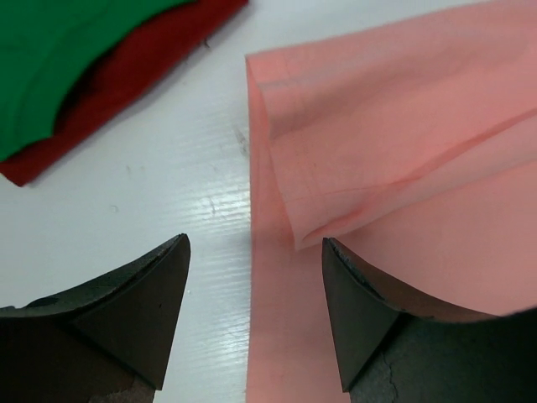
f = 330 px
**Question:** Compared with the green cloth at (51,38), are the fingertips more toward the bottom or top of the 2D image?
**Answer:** Bottom

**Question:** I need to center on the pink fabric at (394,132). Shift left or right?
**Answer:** Right

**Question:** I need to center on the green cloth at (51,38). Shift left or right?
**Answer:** Left

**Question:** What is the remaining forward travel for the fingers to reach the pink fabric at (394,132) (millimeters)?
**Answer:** 95 millimeters

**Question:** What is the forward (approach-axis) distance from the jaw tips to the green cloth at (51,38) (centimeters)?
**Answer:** 11.2 centimeters

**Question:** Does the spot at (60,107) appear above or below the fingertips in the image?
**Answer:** Above

